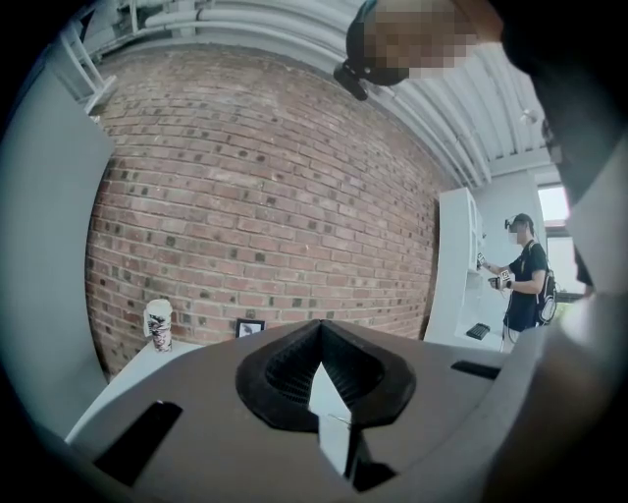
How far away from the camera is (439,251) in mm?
1008

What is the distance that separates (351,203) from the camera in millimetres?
726

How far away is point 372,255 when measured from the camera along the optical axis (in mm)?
780

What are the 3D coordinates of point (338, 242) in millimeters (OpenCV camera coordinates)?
(100, -33, 692)

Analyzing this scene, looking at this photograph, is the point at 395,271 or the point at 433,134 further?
the point at 433,134

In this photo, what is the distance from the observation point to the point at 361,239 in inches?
29.48

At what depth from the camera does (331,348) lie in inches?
3.56

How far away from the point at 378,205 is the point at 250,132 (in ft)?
2.47

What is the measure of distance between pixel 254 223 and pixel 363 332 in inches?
21.89

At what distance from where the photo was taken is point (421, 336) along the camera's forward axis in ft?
3.37

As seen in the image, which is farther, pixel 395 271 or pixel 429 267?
pixel 429 267

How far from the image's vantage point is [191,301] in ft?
1.47

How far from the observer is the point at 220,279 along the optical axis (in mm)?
495

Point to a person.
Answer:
(526, 286)

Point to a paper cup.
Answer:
(158, 323)

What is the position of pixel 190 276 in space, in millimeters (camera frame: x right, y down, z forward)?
(-469, 103, 450)

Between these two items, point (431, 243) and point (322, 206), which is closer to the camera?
point (322, 206)

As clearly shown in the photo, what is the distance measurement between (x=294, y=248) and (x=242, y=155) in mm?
449

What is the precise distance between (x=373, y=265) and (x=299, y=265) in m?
0.42
